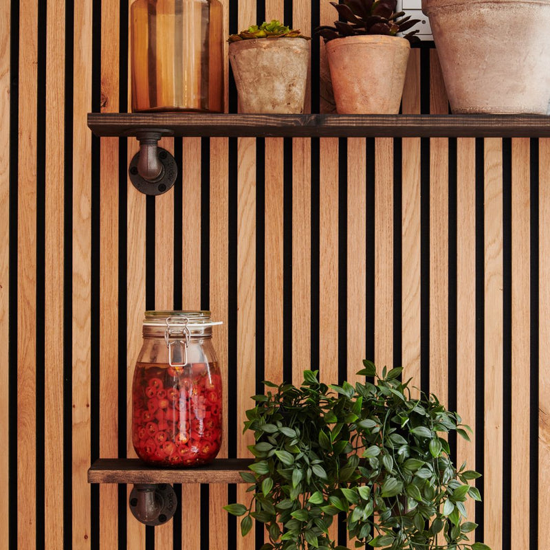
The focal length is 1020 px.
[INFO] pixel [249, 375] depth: 1.5 meters.
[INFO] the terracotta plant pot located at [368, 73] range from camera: 1.4 meters.
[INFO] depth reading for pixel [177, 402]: 1.4 meters.
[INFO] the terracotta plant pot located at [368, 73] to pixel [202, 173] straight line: 0.3 meters.
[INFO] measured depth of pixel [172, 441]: 1.4 meters.
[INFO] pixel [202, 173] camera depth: 1.5 meters.
